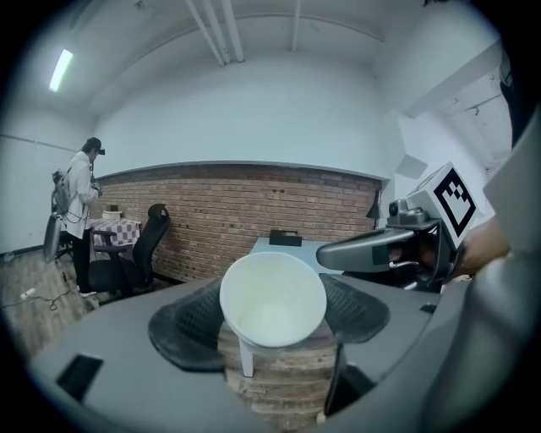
the cup at (272,298) vs the surface at (218,167) farther = the surface at (218,167)
the surface at (187,273) vs the surface at (169,161) farther = the surface at (187,273)
the surface at (261,239) / the cup at (272,298) distance = 100.1 centimeters
